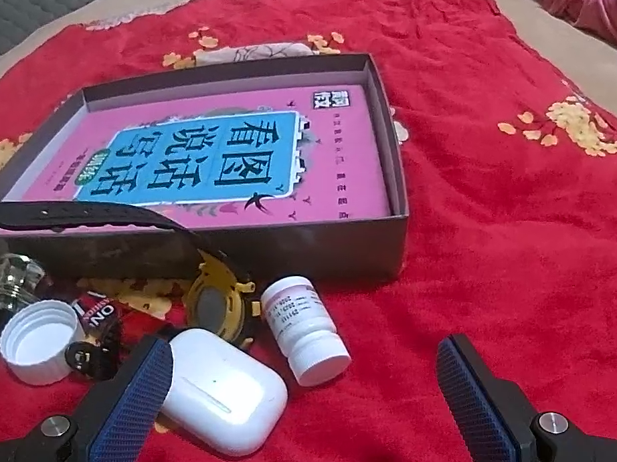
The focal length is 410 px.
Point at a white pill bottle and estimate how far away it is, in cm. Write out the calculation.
Pixel: (298, 319)
Endpoints: (278, 280), (329, 380)
Apparent size = √((329 - 278)² + (380 - 280)²) = 112 px
Real size ≈ 5.1 cm
Depth = focal length × real size / apparent size = 410 × 5.1 / 112 = 18.7 cm
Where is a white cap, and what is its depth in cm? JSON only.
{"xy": [34, 339], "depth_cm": 19.0}
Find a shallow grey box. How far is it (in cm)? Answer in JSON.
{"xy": [346, 249], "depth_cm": 20.2}
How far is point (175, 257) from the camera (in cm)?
21.1
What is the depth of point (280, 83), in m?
0.369
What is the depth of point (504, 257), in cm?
20.9
